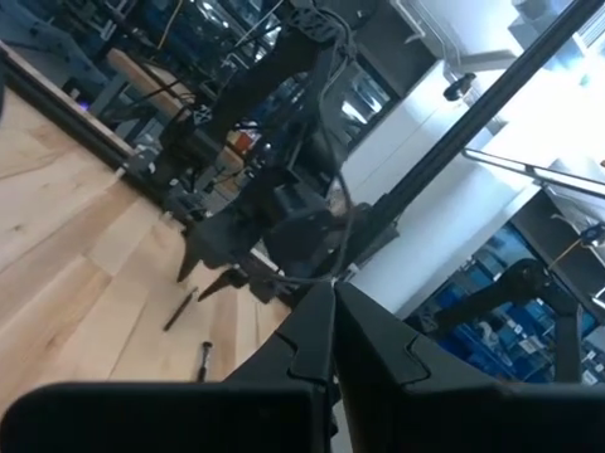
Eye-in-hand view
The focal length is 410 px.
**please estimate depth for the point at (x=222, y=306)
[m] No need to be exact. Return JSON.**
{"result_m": 0.60}

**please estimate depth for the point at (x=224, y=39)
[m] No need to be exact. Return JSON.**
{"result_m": 4.12}

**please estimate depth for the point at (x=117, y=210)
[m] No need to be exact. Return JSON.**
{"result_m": 0.59}

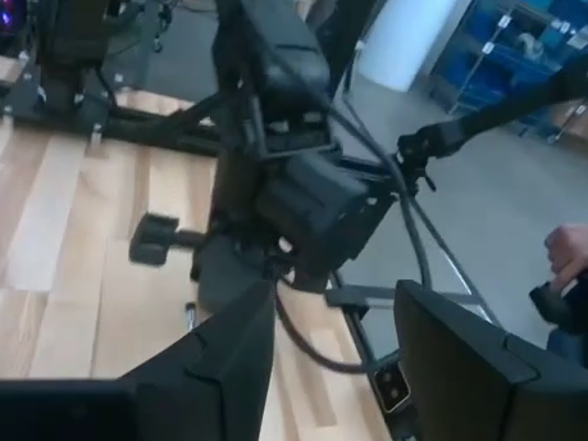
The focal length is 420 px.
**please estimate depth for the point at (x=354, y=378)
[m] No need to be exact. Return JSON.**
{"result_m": 0.44}

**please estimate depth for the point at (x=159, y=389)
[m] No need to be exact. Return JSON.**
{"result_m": 0.04}

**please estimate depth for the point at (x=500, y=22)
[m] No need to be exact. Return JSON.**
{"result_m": 4.14}

